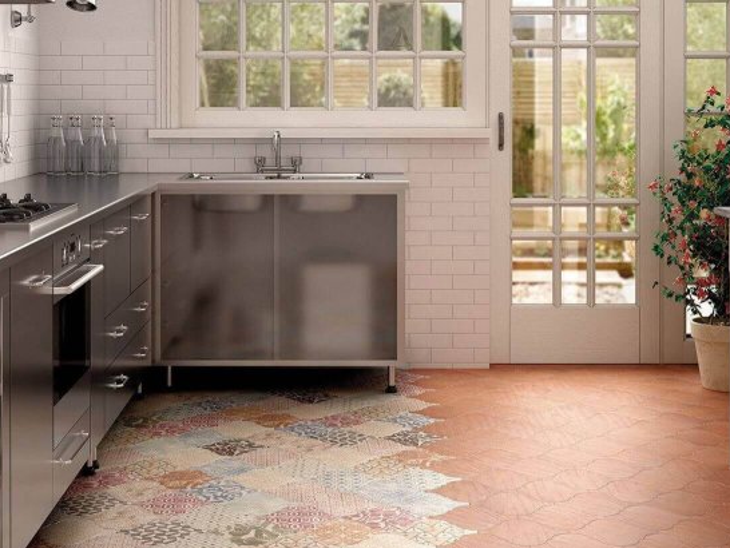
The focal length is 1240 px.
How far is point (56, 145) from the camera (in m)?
6.242
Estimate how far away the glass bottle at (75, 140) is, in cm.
625.8
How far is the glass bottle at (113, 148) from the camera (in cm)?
635.2
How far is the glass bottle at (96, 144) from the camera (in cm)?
628.5
